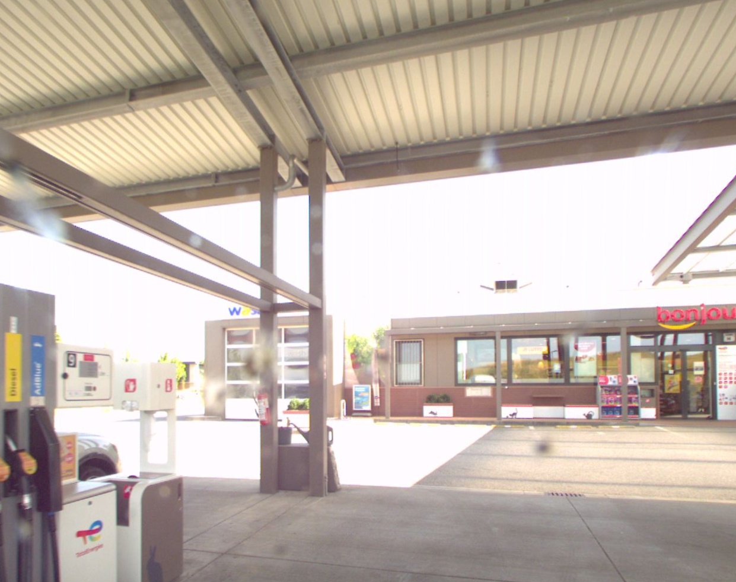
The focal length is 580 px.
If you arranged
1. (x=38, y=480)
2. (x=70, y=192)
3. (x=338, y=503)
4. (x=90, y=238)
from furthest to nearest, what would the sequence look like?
1. (x=338, y=503)
2. (x=90, y=238)
3. (x=70, y=192)
4. (x=38, y=480)

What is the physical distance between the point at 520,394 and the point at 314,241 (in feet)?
49.2

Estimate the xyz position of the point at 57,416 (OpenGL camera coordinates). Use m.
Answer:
(-1.70, -0.66, -2.88)

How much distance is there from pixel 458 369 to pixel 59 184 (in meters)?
19.4

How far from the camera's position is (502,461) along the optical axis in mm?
10875

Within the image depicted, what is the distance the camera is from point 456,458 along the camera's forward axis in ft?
36.4

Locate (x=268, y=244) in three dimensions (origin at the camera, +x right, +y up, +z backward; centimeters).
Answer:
(-140, 62, -796)

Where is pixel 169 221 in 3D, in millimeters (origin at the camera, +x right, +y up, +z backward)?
(-1395, 480, -3958)

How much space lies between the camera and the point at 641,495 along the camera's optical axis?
7.73 m

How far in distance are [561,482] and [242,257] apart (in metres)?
6.06

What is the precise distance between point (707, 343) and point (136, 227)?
2481 centimetres

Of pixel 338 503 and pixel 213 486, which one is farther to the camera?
pixel 213 486

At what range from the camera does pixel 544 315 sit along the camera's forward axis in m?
21.2

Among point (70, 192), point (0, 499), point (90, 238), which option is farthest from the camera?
point (90, 238)

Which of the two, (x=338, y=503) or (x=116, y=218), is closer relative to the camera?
(x=116, y=218)

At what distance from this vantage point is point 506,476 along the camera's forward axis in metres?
9.10

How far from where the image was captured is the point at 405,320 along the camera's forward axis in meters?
22.1

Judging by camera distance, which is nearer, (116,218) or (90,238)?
(116,218)

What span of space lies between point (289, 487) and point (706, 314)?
17.3m

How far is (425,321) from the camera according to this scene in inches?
865

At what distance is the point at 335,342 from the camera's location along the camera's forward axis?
20814 mm

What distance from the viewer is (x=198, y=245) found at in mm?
4378

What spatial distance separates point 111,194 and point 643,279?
20.1 meters
